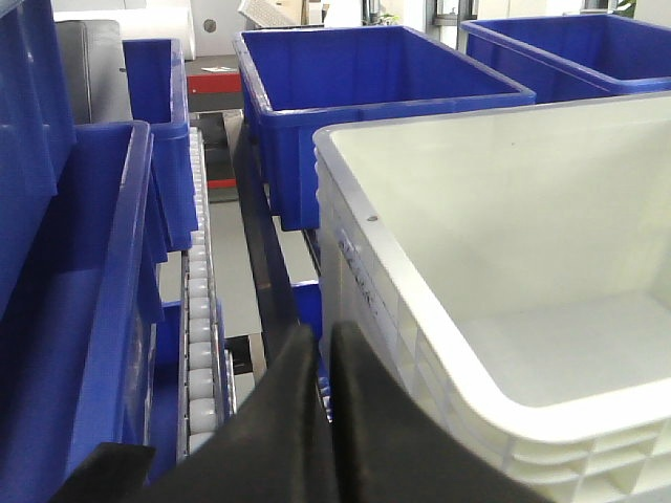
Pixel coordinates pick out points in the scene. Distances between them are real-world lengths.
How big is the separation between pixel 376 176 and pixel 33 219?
0.264 meters

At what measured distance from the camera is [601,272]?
542mm

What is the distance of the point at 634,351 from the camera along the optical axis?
49.6 centimetres

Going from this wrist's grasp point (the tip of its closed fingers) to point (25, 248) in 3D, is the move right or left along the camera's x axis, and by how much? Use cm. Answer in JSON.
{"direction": "left", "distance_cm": 21.0}

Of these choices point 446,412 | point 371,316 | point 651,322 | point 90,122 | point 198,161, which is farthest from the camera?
point 198,161

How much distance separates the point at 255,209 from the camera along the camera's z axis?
0.722m

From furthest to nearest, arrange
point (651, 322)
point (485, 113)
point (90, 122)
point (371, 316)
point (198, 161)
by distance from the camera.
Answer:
1. point (198, 161)
2. point (90, 122)
3. point (651, 322)
4. point (485, 113)
5. point (371, 316)

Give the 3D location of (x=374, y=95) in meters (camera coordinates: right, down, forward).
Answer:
(0.103, -0.264, 1.028)

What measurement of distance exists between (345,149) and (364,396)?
1.087 ft

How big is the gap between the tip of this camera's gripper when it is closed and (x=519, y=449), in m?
0.094

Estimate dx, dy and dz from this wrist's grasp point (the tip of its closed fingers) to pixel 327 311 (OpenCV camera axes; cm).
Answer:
(0.4, 4.0, 32.1)

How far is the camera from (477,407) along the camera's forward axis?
180 mm

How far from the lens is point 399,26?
988 mm

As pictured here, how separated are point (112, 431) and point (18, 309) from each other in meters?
0.369

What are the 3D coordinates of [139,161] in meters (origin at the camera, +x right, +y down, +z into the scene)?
(-0.156, -0.058, 0.447)

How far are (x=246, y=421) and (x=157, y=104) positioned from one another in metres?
0.940

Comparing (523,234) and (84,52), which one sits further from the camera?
(84,52)

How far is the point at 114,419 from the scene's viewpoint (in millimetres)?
241

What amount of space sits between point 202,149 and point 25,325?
0.525 m

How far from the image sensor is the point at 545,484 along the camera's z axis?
0.183m

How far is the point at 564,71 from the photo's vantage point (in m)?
0.782

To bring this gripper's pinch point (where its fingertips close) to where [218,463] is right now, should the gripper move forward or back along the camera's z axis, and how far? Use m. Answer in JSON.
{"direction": "back", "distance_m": 0.054}

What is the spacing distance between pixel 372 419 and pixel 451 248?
0.415m

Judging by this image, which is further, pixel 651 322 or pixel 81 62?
pixel 81 62

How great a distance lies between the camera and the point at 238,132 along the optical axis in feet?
3.198

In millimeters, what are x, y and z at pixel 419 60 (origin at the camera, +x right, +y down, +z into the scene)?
(174, -303, 934)

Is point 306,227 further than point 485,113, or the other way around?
point 306,227
